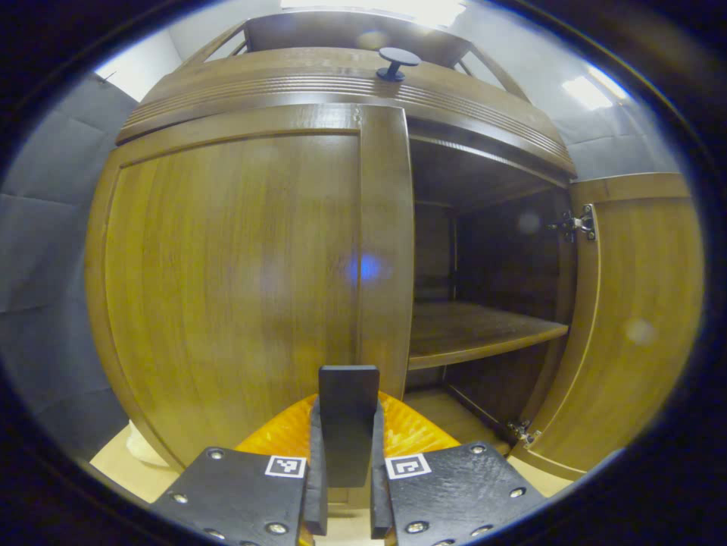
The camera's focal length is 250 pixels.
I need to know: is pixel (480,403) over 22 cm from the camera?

yes

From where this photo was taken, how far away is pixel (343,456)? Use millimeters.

96 mm

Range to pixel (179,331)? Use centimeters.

13.9 cm

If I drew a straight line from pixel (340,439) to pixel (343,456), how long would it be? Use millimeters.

13 mm

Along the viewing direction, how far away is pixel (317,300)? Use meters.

0.158 m

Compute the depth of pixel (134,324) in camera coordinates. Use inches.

5.2 in

